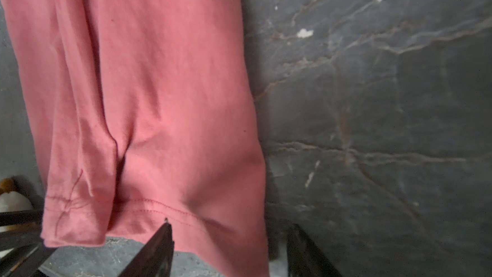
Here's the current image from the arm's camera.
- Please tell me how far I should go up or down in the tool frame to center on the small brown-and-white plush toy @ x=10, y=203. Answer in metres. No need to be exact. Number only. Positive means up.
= -0.08
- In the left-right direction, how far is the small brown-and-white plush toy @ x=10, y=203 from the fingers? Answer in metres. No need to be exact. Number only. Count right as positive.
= -0.24
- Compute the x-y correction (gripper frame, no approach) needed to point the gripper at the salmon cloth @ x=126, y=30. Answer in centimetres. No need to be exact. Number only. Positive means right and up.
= [-5, 8]
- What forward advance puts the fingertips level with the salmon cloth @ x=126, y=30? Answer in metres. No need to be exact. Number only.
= 0.05
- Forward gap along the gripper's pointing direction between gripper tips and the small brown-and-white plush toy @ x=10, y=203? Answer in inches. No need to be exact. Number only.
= 4
